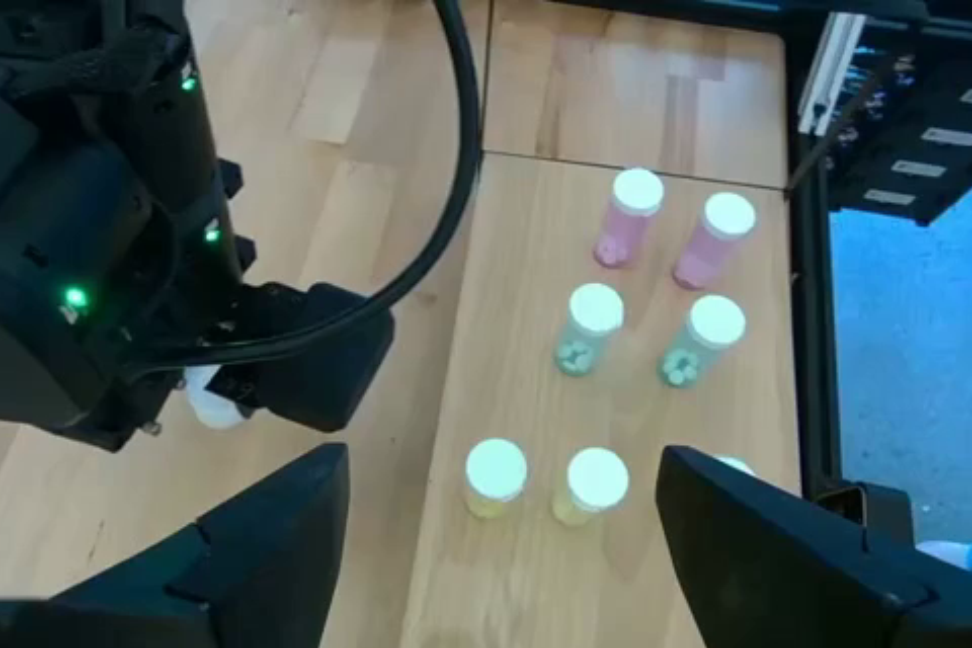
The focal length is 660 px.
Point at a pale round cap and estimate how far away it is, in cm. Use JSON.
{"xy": [596, 310], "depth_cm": 32.0}
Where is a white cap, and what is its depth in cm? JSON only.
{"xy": [596, 468], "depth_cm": 28.8}
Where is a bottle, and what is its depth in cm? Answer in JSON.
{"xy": [636, 185], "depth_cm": 34.8}
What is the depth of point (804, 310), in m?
0.440
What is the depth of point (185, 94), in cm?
18.2
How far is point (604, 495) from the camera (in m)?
0.283
